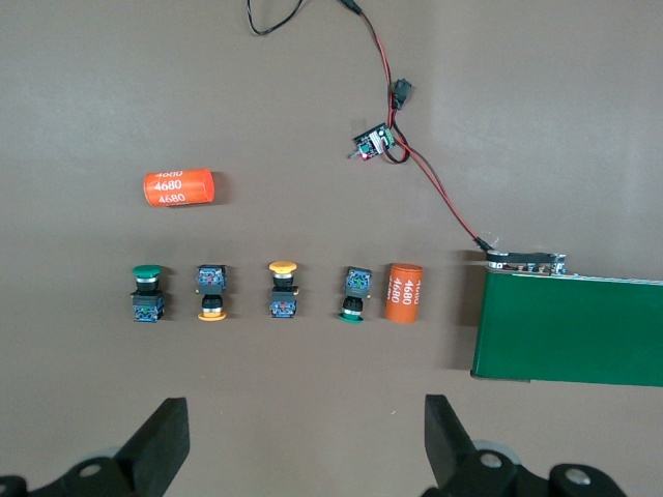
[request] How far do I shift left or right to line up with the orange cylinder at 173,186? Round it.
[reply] Left 8 in.
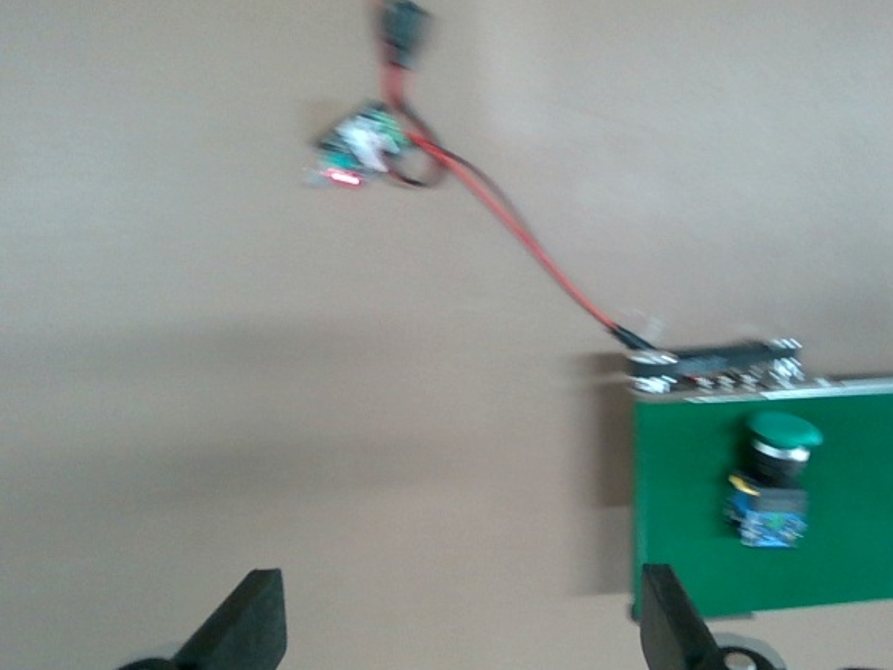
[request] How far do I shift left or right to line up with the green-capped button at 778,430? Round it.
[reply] Right 7 in.
